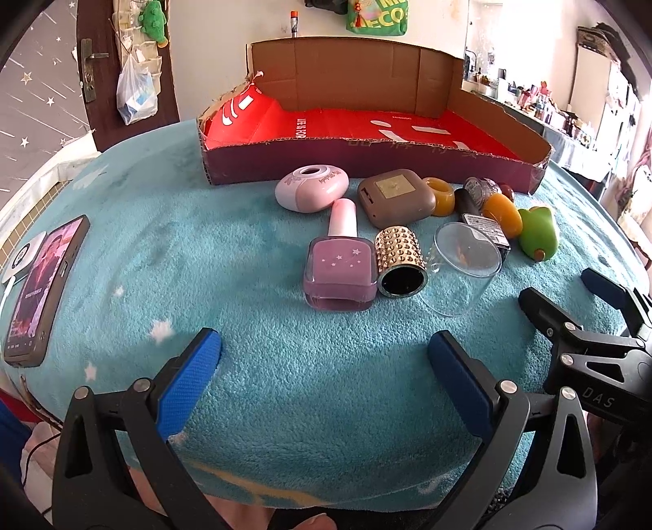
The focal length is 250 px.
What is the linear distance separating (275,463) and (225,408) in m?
0.031

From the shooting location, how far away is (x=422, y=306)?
12.4cm

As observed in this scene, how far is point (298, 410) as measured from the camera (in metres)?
0.088

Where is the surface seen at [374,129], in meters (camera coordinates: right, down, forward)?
(0.070, -0.179, 0.305)

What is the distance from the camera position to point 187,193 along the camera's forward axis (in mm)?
198

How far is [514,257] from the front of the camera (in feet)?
0.490

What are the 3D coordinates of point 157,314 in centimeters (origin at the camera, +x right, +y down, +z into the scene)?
(-9.1, 3.0, 11.4)

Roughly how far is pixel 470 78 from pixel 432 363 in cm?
186.7

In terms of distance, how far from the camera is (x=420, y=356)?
10.4 cm

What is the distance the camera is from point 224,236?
0.159 m

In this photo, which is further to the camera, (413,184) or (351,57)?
(351,57)

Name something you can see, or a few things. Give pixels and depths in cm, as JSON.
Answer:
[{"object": "open cardboard box", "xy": [367, 163], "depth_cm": 19.6}, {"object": "studded gold cylinder", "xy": [401, 261], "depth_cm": 11.5}]

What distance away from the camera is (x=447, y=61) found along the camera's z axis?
0.986 feet

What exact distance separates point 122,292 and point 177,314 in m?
0.052

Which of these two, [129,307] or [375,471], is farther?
[129,307]

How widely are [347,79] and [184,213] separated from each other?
13.71 inches

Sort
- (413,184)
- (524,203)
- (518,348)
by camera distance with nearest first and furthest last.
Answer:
(518,348)
(413,184)
(524,203)

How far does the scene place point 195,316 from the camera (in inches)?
4.57
